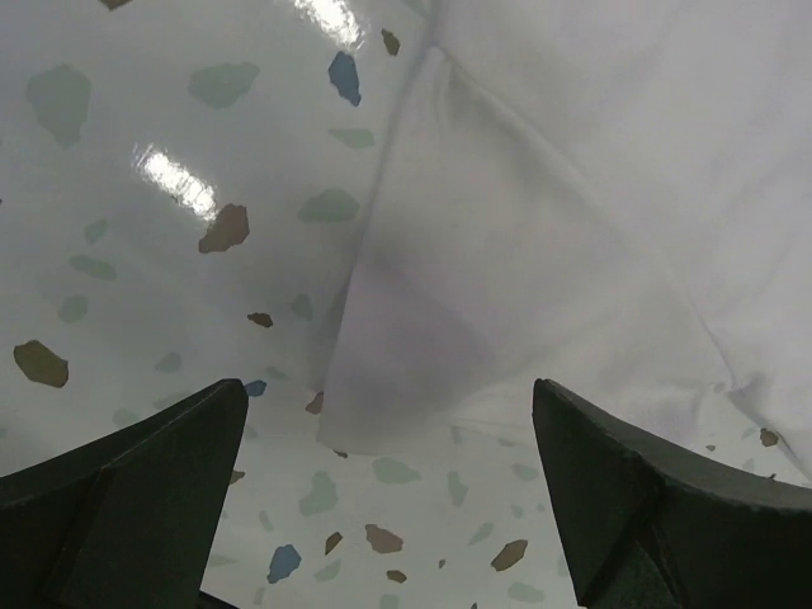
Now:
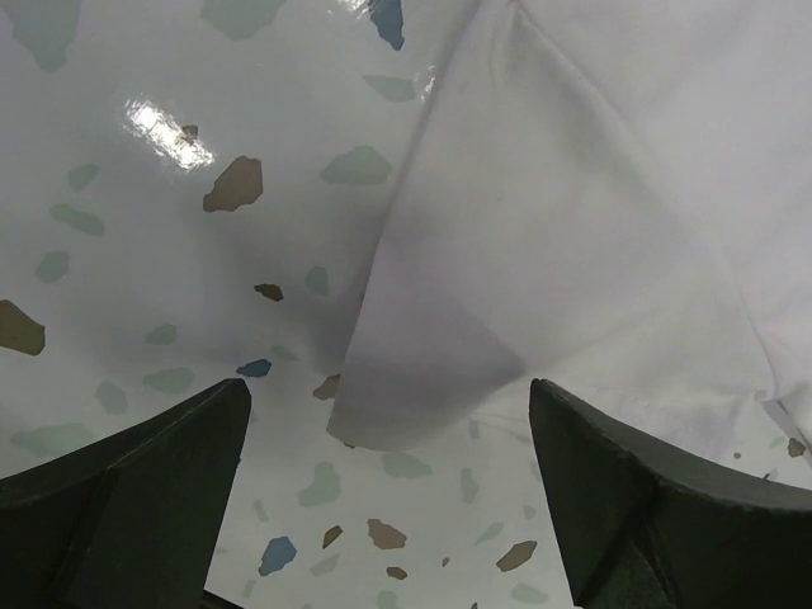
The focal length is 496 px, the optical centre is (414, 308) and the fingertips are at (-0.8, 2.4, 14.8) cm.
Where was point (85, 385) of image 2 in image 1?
[104, 411]
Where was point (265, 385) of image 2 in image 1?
[262, 402]
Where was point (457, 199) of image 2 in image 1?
[419, 227]
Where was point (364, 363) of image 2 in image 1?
[348, 377]
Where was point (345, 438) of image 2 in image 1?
[336, 445]
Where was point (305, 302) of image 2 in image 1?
[292, 326]
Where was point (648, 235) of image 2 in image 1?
[596, 247]
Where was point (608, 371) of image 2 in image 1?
[577, 369]
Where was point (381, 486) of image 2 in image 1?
[374, 492]
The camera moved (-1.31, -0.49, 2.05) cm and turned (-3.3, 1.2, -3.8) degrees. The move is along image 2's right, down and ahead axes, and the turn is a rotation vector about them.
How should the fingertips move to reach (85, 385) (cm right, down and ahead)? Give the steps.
Same point in image 1: (104, 411)
Lens distortion: small
Without the rotation = (104, 411) rotated by (3.3, -1.2, 3.8) degrees = (87, 362)
Shift in y = 362 - 385 = -23 px
Pixels from centre = 362 - 308 = 54 px
Depth = (focal length * move down - pixels from centre * move ahead) / shift = (496 * (-0.49) - 54 * 2.05) / (-23) = (-243.04 - 110.7) / (-23) = -353.74 / (-23) = 15.4 cm
Right of the camera = (x - centre x) * depth / focal length = (85 - 414) * 15.4 / 496 = -10.2 cm
Down from the camera = (y - centre y) * depth / focal length = (385 - 308) * 15.4 / 496 = 2.4 cm
From the fingertips = (right, down, depth) - fingertips = (-10.2, 2.4, 15.4) - (-0.8, 2.4, 14.8) = (-9.4, 0.0, 0.6) cm
Between the fingers? no
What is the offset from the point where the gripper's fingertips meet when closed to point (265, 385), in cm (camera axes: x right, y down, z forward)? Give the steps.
Same point in image 1: (262, 402)
Lens distortion: small
Without the rotation = (262, 402) rotated by (3.3, -1.2, 3.8) degrees = (247, 363)
Shift in y = 363 - 385 = -22 px
Pixels from centre = 363 - 308 = 55 px
Depth = (focal length * move down - pixels from centre * move ahead) / shift = (496 * (-0.49) - 55 * 2.05) / (-22) = (-243.04 - 112.75) / (-22) = -355.79 / (-22) = 16.2 cm
Right of the camera = (x - centre x) * depth / focal length = (265 - 414) * 16.2 / 496 = -4.9 cm
Down from the camera = (y - centre y) * depth / focal length = (385 - 308) * 16.2 / 496 = 2.5 cm
From the fingertips = (right, down, depth) - fingertips = (-4.9, 2.5, 16.2) - (-0.8, 2.4, 14.8) = (-4.1, 0.1, 1.4) cm
Between the fingers? maybe
